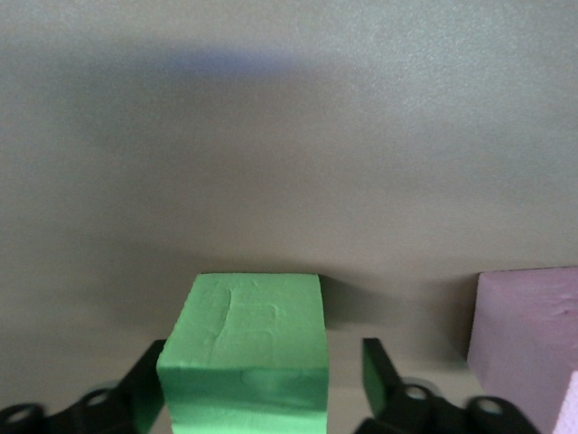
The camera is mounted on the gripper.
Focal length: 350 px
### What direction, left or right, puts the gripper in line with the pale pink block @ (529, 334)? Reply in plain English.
Compared with the jaws, the pale pink block @ (529, 334) is off to the right.

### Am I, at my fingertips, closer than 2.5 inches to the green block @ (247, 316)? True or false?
true

